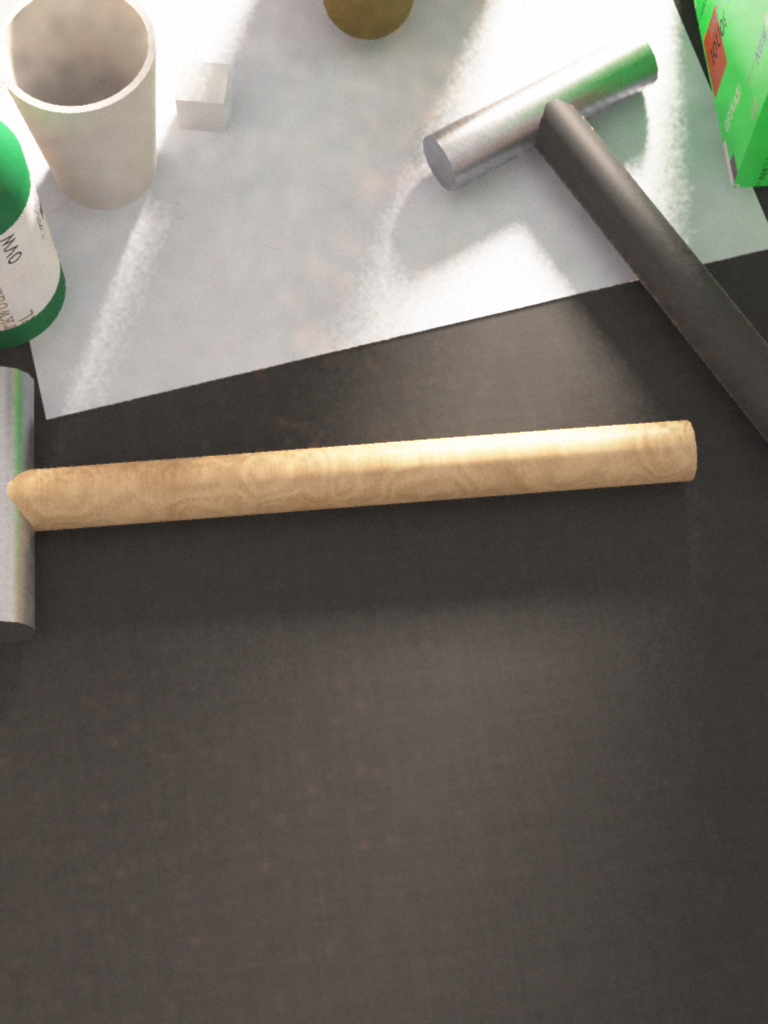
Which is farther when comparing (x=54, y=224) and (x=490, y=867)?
(x=54, y=224)

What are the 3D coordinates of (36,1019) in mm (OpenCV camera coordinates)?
(-127, 185, 583)

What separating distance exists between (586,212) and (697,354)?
81mm

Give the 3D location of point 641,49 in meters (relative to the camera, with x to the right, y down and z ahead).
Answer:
(0.116, -0.208, 0.719)

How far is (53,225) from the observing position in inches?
27.97

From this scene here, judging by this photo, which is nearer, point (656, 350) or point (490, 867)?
point (490, 867)

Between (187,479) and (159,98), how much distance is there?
205 mm

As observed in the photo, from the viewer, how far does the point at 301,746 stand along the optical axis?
2.042 feet

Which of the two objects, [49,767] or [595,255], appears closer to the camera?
[49,767]

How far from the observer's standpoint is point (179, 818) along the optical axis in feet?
2.005

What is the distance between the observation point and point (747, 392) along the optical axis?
661mm

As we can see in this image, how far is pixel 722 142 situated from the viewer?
73.2cm

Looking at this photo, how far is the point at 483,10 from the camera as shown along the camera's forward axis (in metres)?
0.759

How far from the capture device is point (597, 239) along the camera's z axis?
711mm

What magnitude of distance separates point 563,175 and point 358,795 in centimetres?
28.7

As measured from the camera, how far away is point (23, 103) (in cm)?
63.8

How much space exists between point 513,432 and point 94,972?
273mm
